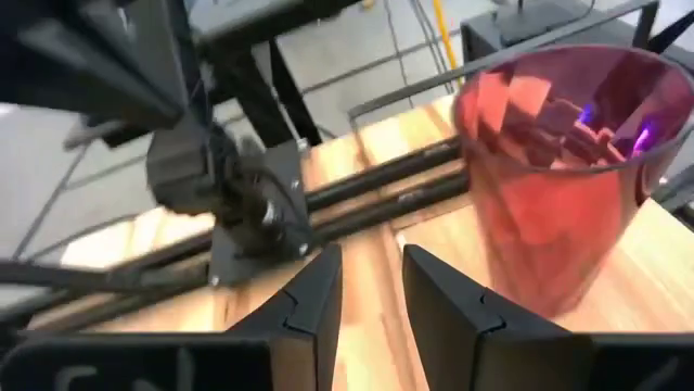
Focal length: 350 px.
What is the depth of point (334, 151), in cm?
52.3
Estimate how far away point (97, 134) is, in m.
0.587
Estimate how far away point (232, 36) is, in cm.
64.7
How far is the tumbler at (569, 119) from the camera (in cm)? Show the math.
Real size ≈ 12.5 cm
Edge pixels: (487, 250), (616, 46)
Apparent size = √((616 − 487)² + (250 − 46)²) = 241 px
Depth = focal length × real size ÷ apparent size = 350 × 12.5 ÷ 241 = 18.2 cm
